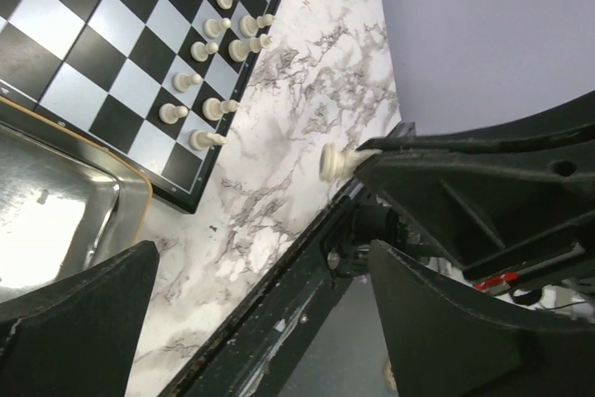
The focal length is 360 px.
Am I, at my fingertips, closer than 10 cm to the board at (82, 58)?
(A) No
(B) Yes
A
